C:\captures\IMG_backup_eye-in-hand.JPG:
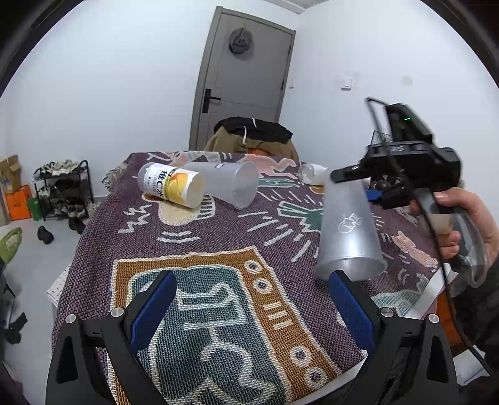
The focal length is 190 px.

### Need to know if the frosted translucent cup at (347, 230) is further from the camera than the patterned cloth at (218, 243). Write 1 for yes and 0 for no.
0

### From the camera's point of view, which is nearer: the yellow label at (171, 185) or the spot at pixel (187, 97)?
yellow label at (171, 185)

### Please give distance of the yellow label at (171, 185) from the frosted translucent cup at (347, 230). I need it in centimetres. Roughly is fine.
26

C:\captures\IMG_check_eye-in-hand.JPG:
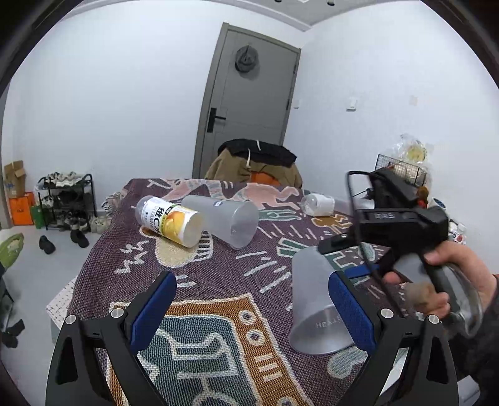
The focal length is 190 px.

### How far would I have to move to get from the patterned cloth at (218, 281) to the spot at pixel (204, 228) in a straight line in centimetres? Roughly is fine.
12

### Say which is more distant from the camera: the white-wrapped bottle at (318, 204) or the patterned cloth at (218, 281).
white-wrapped bottle

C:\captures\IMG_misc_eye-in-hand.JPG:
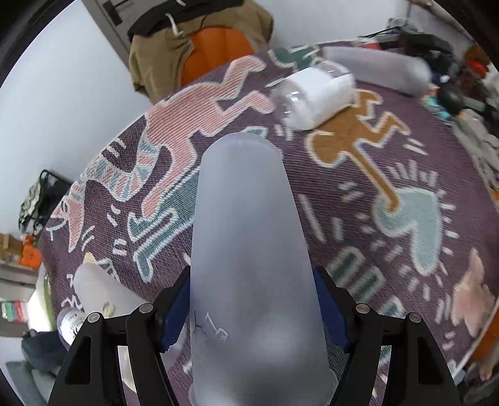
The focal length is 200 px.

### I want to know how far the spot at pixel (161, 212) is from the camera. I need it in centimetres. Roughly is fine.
22

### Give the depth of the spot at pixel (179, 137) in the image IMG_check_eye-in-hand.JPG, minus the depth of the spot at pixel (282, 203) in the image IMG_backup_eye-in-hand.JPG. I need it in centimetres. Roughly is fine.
111

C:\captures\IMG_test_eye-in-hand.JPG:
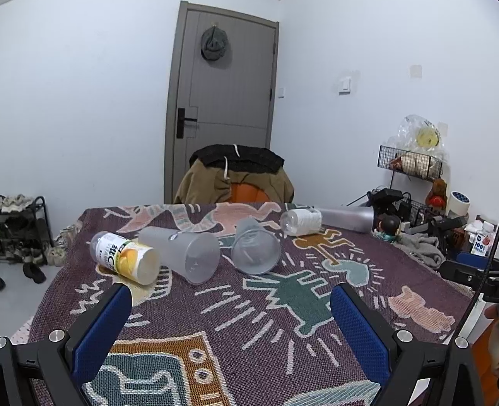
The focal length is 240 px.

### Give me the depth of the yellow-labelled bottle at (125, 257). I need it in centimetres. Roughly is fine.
32

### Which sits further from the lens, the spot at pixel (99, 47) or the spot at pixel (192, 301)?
spot at pixel (99, 47)

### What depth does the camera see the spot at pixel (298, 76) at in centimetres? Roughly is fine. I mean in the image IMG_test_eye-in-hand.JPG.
157

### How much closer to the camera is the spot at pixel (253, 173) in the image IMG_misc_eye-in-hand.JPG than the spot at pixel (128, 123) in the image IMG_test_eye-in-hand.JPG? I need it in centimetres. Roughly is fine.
138

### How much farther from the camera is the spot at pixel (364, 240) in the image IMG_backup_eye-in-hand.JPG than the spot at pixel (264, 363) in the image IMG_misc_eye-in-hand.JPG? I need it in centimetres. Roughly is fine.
10

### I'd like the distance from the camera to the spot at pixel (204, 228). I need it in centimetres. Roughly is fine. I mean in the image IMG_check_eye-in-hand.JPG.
35

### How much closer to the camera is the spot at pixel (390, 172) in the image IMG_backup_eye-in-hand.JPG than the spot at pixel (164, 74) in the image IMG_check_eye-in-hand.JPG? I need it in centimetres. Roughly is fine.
101

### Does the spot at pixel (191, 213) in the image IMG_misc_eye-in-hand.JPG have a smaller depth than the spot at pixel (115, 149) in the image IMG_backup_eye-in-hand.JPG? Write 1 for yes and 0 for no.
1

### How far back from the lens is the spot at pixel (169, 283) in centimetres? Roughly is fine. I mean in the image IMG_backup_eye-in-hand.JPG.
10

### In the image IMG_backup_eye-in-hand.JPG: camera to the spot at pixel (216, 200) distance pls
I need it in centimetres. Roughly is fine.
36

